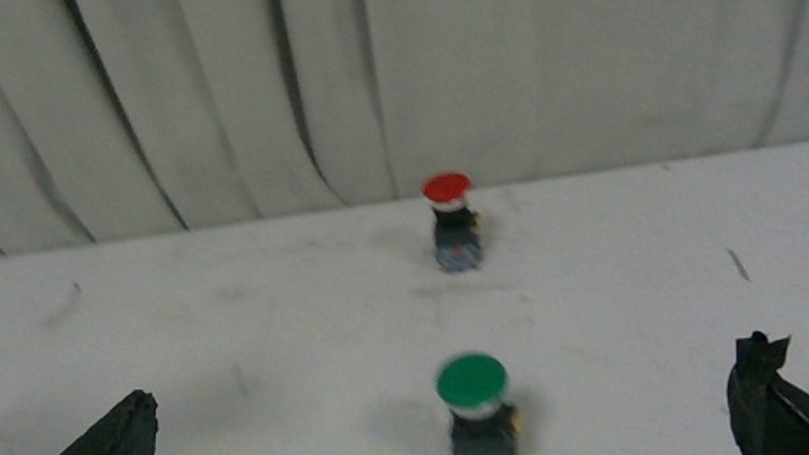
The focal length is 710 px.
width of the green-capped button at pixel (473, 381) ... 4 cm
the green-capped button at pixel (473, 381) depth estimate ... 37 cm
